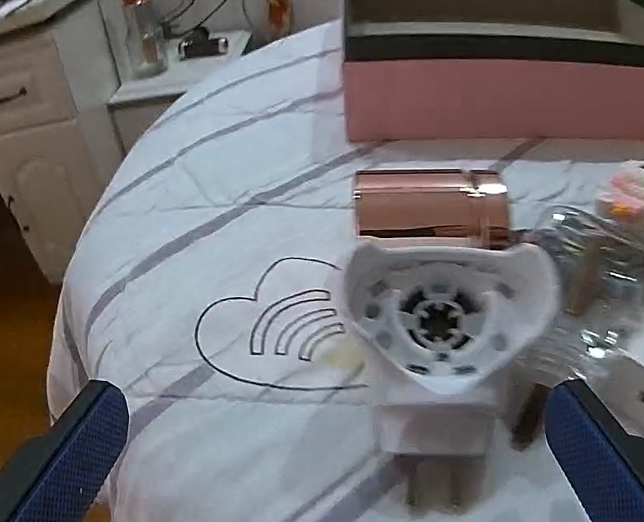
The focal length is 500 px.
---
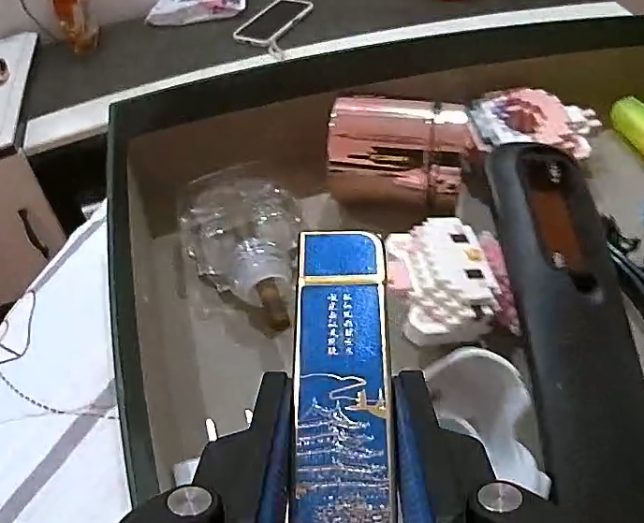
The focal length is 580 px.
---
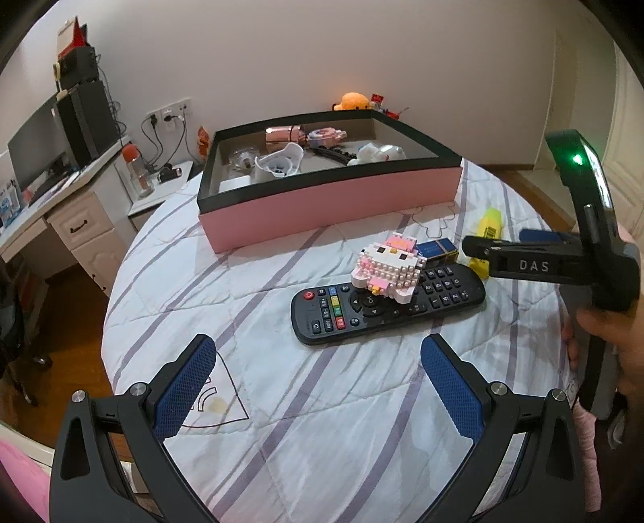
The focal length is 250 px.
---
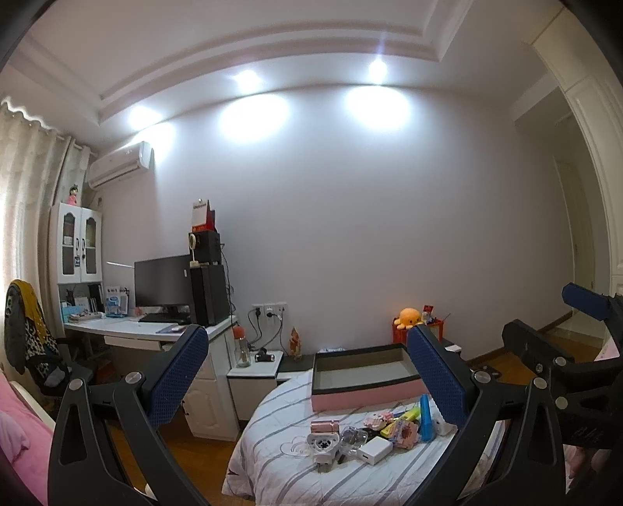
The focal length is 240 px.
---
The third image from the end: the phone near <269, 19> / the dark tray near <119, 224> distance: 0.92 m.
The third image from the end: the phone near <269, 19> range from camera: 1.00 m.
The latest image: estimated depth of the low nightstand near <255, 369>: 1.32 m.
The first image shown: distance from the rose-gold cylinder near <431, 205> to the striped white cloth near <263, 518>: 0.10 m.
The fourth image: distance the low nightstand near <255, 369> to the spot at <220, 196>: 1.25 m.
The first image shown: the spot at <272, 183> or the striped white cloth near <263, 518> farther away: The spot at <272, 183>.
